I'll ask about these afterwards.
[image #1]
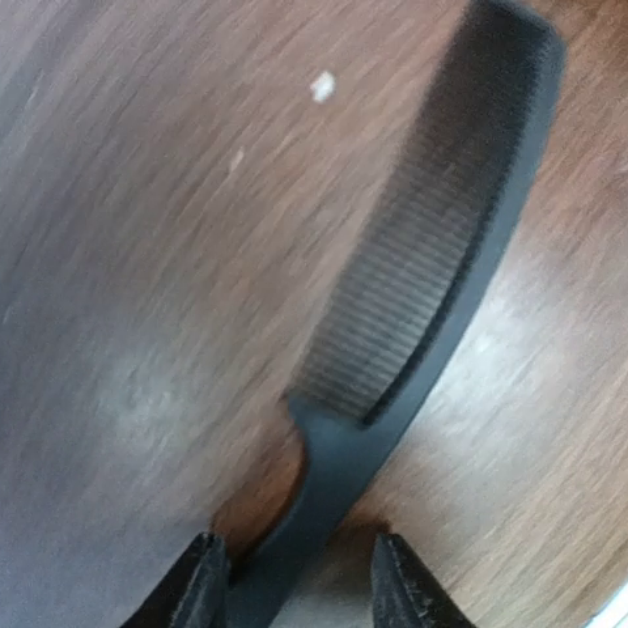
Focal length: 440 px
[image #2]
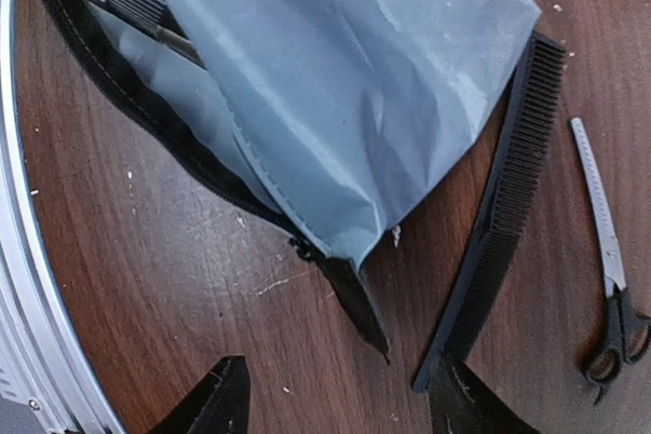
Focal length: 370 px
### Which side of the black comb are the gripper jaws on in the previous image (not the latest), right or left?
Left.

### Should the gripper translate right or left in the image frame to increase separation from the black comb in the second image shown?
Left.

